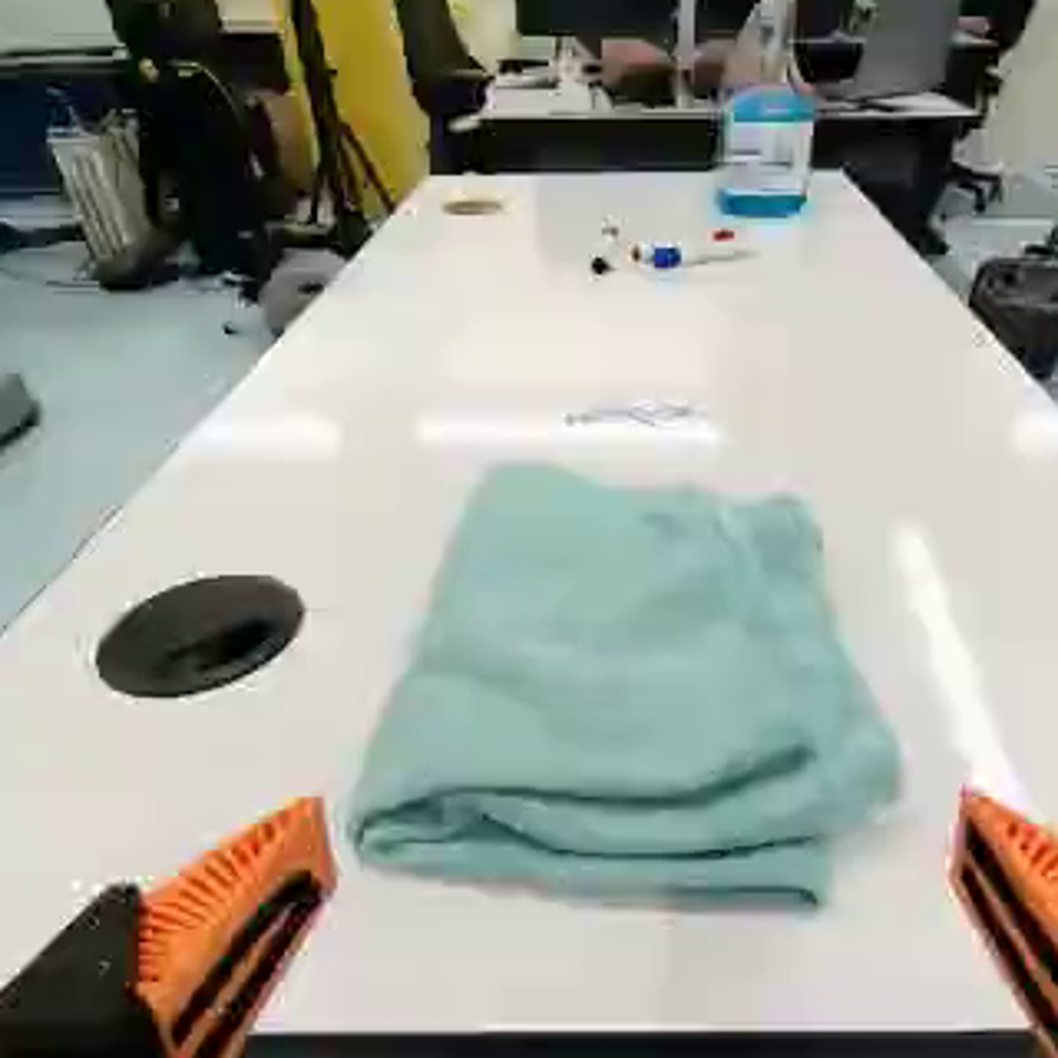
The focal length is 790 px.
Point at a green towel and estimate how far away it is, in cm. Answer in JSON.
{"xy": [636, 679], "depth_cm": 28.9}
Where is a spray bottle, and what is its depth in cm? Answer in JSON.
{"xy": [768, 100], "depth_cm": 83.5}
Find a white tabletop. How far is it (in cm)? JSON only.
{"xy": [338, 960], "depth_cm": 21.0}
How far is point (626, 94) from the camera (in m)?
1.799
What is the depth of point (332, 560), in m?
0.360
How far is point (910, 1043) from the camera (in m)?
0.201
